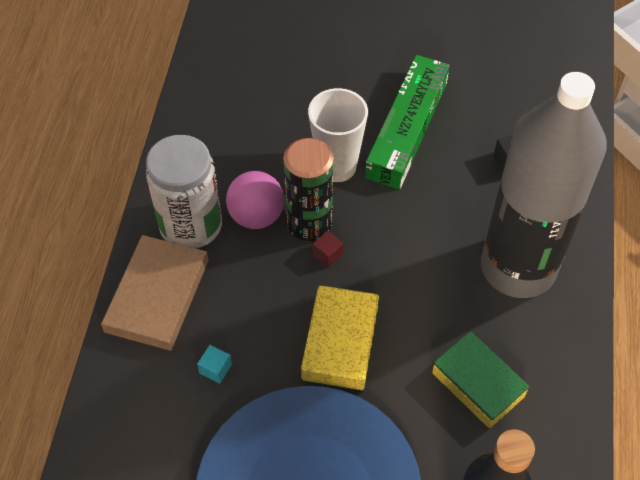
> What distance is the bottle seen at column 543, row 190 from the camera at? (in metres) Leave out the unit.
0.963
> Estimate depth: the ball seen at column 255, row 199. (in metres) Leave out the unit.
1.133
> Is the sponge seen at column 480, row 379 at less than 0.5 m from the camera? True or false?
False.
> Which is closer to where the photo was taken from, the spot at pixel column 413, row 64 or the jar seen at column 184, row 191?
jar seen at column 184, row 191
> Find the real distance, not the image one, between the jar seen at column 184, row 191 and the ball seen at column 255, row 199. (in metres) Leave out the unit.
0.093
